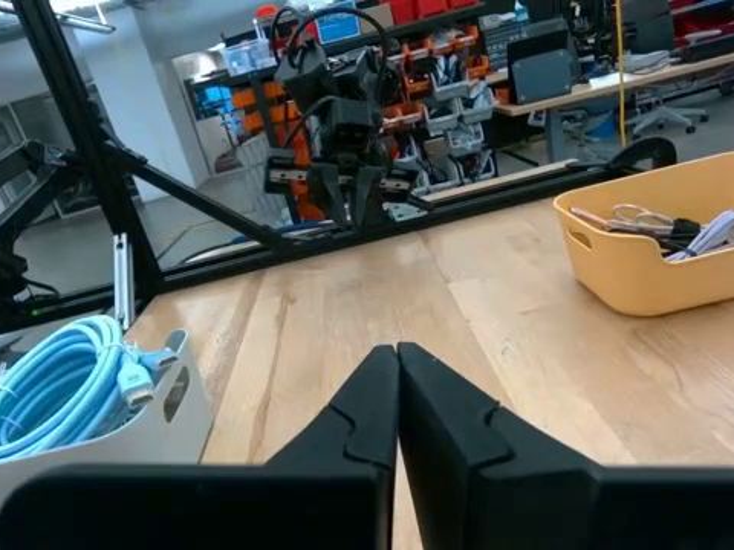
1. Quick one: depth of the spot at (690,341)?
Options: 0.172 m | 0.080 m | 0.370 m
0.370 m
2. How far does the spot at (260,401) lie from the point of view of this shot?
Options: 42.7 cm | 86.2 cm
42.7 cm
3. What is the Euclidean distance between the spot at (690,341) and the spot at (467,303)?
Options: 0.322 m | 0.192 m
0.192 m
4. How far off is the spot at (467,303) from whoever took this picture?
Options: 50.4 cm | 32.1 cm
50.4 cm
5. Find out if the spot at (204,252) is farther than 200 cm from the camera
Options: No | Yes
No
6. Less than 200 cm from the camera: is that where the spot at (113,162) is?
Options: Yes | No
Yes
